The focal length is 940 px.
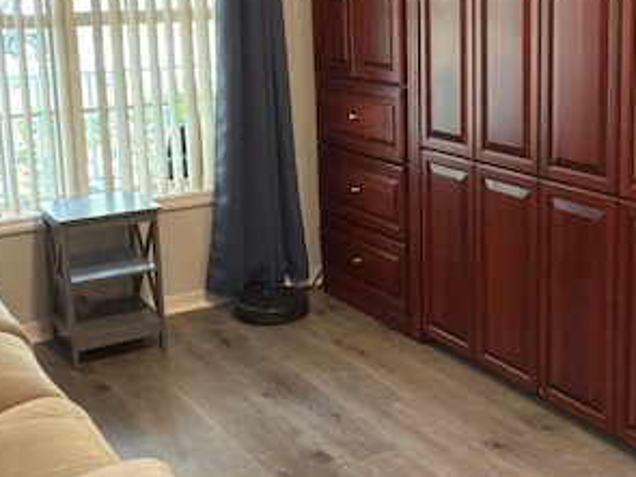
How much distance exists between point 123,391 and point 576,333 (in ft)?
5.22

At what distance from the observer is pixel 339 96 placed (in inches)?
157

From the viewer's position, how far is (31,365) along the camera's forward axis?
2.56 m

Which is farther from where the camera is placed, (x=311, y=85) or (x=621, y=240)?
(x=311, y=85)

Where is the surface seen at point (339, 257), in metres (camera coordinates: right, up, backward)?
(0.10, -0.08, -4.21)

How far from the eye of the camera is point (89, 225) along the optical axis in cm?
360

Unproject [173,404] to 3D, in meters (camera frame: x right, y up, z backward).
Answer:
(-0.48, -0.55, -3.33)

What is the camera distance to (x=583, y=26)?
261 centimetres

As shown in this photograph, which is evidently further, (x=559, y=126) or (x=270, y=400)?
(x=270, y=400)

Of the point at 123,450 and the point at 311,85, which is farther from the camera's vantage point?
the point at 311,85

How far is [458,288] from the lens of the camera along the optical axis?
3.43 metres

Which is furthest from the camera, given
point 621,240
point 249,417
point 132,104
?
point 132,104

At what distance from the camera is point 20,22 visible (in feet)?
11.9

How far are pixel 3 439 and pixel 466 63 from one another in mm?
1846

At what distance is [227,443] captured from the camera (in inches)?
120

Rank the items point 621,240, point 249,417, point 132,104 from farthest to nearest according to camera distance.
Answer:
point 132,104
point 249,417
point 621,240

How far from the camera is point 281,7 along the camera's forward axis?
395 centimetres

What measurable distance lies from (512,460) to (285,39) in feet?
6.81

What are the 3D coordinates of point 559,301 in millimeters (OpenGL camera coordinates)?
(755, -194, -2927)

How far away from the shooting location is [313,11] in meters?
4.11

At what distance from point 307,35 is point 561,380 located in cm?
198

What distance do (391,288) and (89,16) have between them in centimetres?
162

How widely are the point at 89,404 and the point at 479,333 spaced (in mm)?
1358
